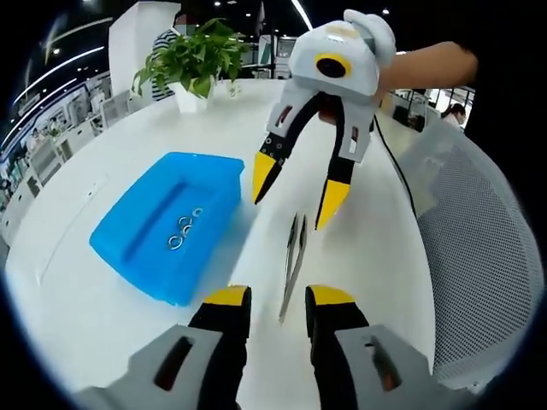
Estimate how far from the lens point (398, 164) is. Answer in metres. Measured from the camera, point (398, 164) is 0.332 m away.
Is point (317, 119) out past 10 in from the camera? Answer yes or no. yes
